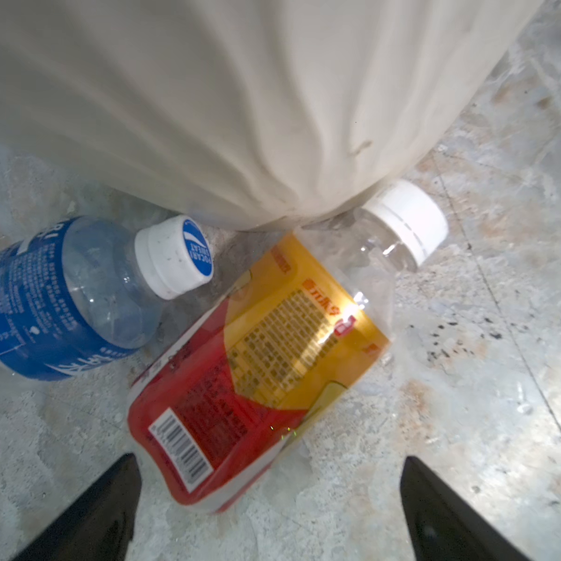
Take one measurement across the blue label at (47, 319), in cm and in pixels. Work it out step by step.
Real span ~ 5.6 cm
Edges: (14, 244), (73, 375)
Span in the image = sqrt((73 - 14)**2 + (375 - 244)**2) = 144 px
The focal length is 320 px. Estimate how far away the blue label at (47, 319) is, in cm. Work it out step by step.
Distance = focal length * real span / span in the image = 320 * 5.6 / 144 = 12.4 cm
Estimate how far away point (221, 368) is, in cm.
10.7
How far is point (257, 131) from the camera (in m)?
0.06
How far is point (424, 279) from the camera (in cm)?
14.6
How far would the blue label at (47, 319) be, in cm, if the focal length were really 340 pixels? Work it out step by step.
Distance = focal length * real span / span in the image = 340 * 5.6 / 144 = 13.2 cm
